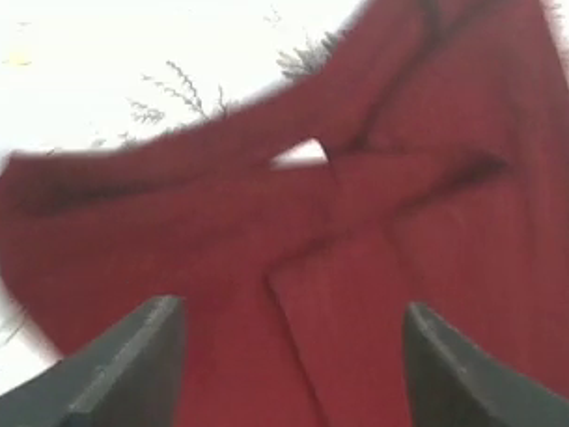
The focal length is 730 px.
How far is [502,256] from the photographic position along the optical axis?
30.7 centimetres

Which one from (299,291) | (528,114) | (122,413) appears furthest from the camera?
(528,114)

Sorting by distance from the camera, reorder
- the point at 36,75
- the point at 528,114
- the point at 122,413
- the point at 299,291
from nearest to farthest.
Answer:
the point at 122,413, the point at 36,75, the point at 299,291, the point at 528,114

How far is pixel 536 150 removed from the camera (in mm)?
306

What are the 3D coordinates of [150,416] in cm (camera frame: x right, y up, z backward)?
(-2.3, -3.5, -12.4)

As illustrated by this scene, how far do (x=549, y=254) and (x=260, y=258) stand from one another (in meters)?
0.131

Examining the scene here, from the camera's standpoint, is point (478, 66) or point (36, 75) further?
point (478, 66)

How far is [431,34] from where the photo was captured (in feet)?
0.932

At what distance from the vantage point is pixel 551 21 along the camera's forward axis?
30.2 cm

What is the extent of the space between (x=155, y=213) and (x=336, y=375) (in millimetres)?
97

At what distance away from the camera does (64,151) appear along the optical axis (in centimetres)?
24.6

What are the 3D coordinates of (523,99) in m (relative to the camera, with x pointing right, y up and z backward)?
(0.099, 0.047, -0.301)

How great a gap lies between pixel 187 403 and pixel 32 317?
65 mm

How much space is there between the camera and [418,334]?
12.8 centimetres

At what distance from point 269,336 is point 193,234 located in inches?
1.98

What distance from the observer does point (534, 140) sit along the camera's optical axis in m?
0.305

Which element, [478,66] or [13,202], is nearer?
[13,202]

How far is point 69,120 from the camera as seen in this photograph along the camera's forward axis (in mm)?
245

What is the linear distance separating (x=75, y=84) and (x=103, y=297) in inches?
2.89

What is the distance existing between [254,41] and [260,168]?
0.149 ft

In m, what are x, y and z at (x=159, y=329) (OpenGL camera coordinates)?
(-0.022, -0.020, -0.129)

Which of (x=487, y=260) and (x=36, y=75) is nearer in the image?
(x=36, y=75)

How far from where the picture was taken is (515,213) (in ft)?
1.005
